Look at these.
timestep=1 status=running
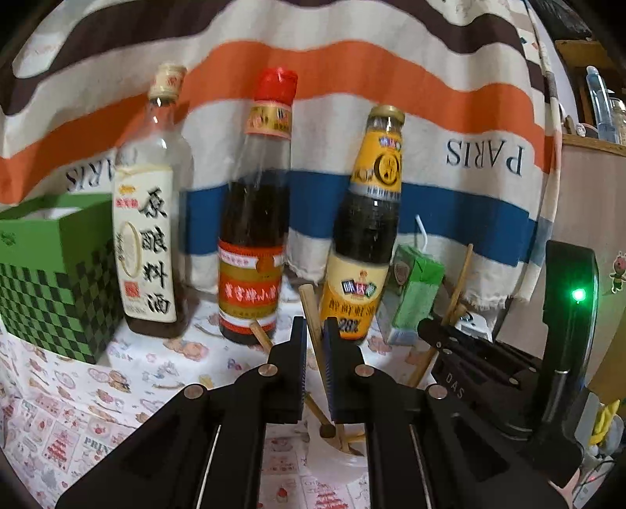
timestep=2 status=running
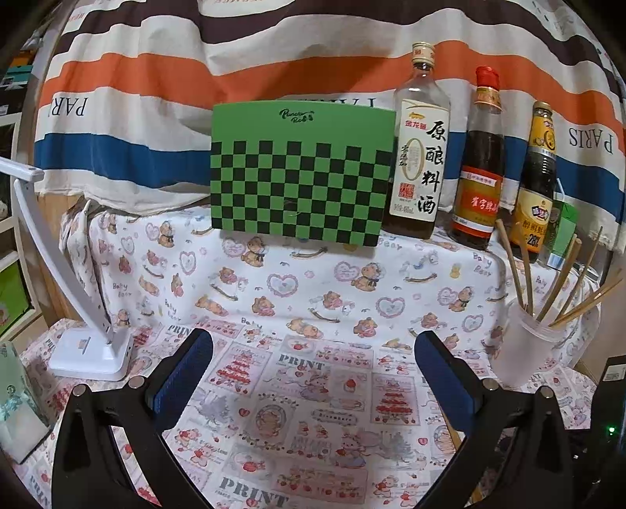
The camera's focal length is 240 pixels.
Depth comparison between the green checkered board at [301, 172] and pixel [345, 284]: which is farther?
Pixel [345, 284] is further away.
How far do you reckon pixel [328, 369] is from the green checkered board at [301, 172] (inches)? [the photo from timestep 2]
Straight line: 8.4 inches.
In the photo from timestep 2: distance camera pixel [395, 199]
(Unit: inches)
I'd say 10.2 inches.
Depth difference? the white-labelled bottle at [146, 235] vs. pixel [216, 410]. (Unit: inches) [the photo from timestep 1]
Just about 4.0 inches.
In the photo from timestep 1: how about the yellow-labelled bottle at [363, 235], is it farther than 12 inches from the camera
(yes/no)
No.
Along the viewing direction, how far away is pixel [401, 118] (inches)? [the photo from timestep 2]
It's roughly 8.7 inches from the lens.
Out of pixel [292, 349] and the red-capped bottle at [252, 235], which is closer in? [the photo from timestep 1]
Pixel [292, 349] sits closer.
